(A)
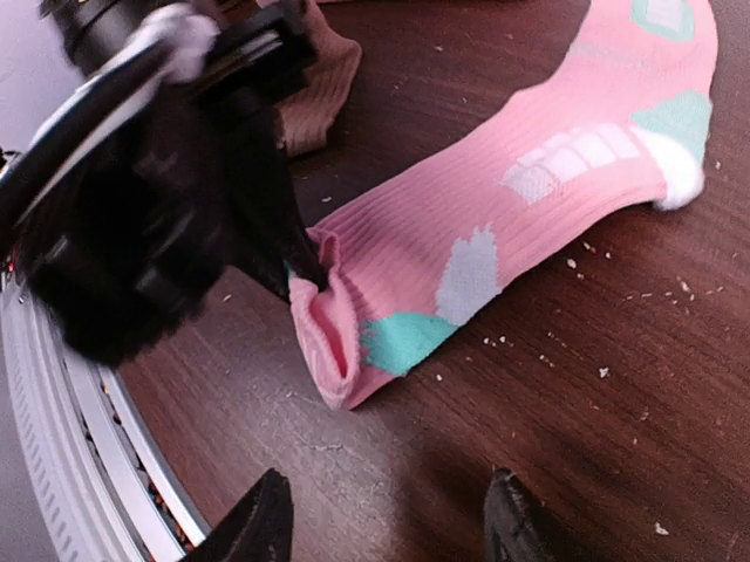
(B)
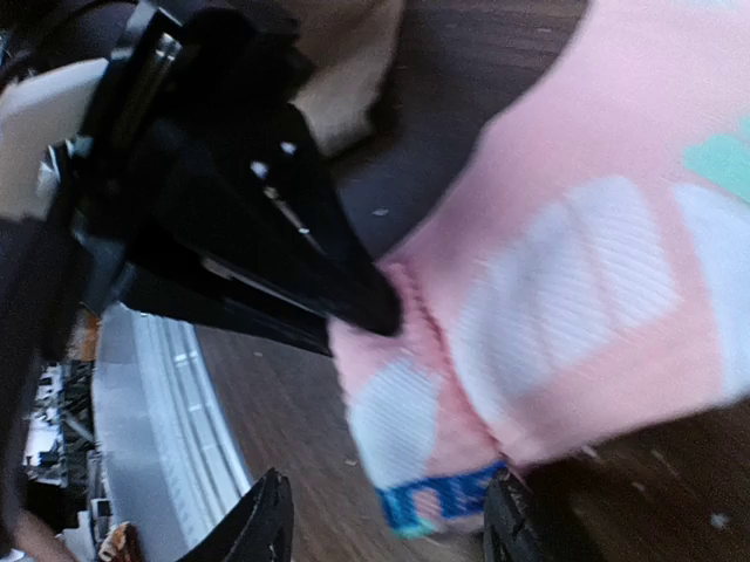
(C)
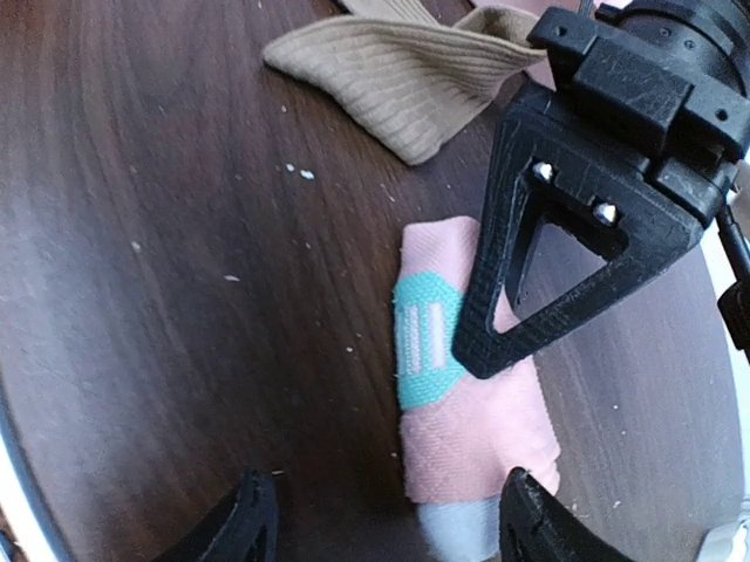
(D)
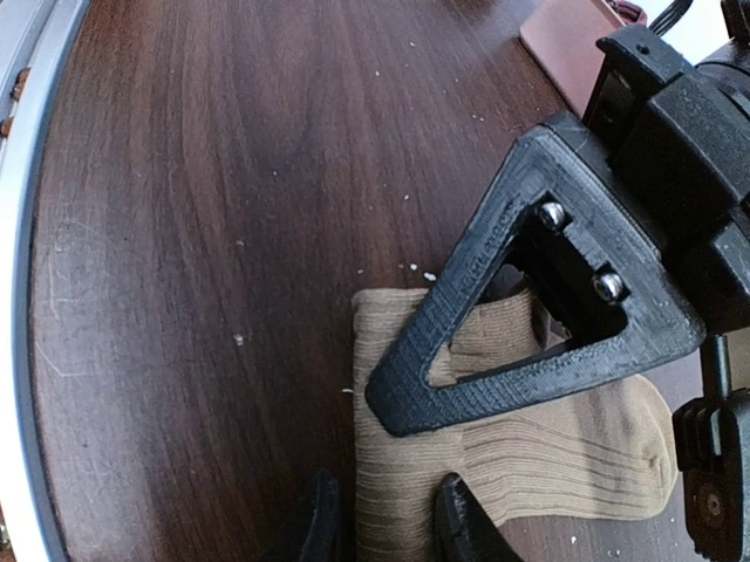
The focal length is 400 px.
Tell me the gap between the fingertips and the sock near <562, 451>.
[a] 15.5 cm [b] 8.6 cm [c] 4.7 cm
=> b
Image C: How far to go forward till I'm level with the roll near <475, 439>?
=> 1.8 cm
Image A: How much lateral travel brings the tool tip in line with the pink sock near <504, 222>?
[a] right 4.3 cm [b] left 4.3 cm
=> a
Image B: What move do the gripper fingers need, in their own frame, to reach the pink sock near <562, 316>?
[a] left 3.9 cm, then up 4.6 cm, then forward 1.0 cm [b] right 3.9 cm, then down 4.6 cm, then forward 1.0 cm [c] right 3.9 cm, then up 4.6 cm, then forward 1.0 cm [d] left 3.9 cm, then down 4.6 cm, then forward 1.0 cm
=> c
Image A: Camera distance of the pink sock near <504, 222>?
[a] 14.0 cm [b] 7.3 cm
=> a
